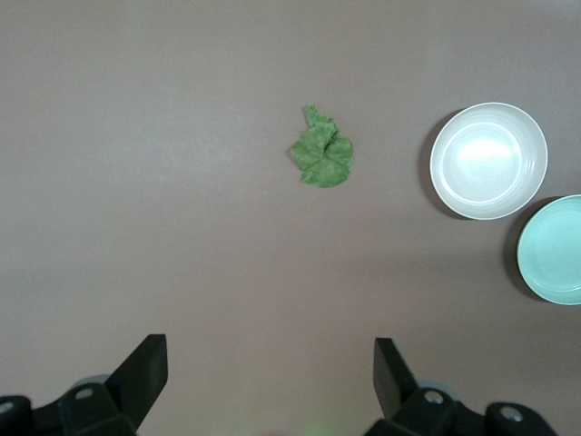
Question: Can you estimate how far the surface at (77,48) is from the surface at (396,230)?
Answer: approx. 649 millimeters

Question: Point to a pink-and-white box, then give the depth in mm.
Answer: No pink-and-white box in view, so I can't say.

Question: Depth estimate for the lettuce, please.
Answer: approx. 616 millimeters

